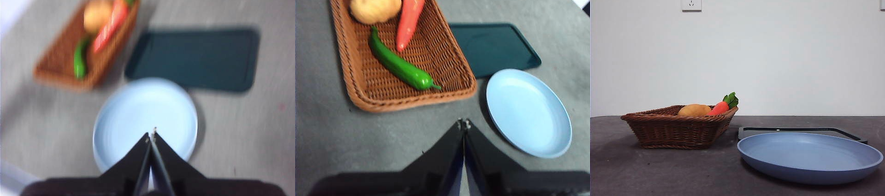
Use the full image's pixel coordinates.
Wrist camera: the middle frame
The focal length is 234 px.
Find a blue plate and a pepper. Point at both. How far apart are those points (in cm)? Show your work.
Blue plate: at (528, 111), depth: about 49.6 cm
Pepper: at (399, 65), depth: about 37.9 cm
Difference in the image plane: about 25.7 cm
Depth difference = 49.6 - 37.9 = 11.7 cm
Distance = sqrt(difference in the image plane^2 + depth difference^2) = sqrt(25.7^2 + 11.7^2) = 28.2 cm
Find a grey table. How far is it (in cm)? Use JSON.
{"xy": [326, 131], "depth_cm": 30.8}
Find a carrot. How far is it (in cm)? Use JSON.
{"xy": [409, 16], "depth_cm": 43.9}
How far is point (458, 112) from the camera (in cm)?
41.8
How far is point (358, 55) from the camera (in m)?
0.382
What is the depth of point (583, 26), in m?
0.904
